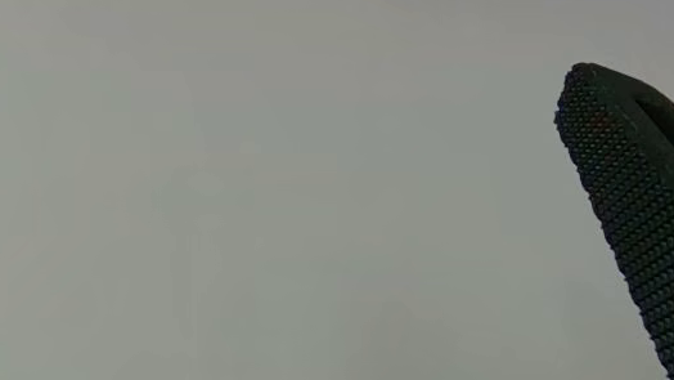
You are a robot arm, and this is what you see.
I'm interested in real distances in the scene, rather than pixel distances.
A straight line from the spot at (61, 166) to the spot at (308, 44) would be 13 centimetres long.
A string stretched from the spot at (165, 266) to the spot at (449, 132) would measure 13 centimetres.
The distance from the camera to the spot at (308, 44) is 38 centimetres.
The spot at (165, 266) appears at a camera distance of 28 centimetres.
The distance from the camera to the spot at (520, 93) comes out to 37 centimetres.
